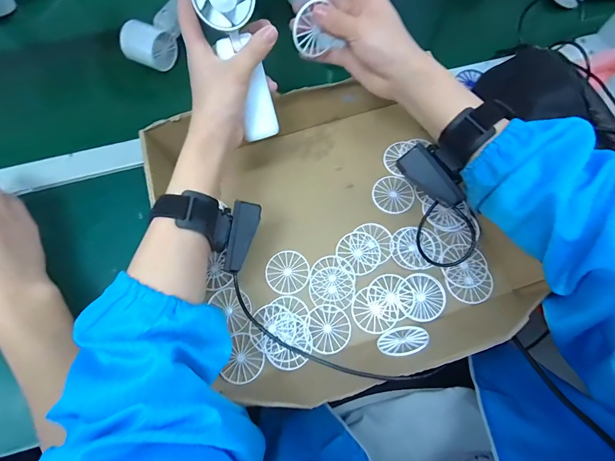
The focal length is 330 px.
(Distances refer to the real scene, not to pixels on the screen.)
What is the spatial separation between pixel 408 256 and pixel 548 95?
9.54 inches

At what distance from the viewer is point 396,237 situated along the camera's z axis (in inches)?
15.53

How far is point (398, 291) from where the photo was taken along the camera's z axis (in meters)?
0.370

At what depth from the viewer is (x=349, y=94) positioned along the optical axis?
42.5 cm

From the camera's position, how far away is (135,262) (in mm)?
270

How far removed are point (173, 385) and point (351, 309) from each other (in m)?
0.203

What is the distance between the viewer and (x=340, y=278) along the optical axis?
0.381 metres

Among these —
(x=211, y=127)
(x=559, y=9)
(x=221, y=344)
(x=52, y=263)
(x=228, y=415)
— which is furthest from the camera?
(x=559, y=9)

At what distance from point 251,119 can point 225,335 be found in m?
0.213

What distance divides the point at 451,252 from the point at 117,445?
348 mm

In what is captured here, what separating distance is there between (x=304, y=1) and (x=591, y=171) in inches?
11.24

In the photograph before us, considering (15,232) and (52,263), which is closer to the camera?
(15,232)

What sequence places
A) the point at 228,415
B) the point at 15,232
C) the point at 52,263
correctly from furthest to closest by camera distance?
1. the point at 52,263
2. the point at 15,232
3. the point at 228,415

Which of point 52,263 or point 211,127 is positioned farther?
point 52,263

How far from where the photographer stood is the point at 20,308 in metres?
0.312

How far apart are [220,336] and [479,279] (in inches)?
11.16

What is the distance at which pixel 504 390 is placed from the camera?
38.7 cm

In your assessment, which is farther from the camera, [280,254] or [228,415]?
[280,254]

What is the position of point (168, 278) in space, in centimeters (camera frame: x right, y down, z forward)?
(-10.9, 3.8, 26.1)

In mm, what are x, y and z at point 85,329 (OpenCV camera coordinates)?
(-155, 69, 234)

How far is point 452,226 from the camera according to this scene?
1.285 feet

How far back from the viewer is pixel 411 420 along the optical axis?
420mm

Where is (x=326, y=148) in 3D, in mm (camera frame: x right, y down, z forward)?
(26, -110, 452)
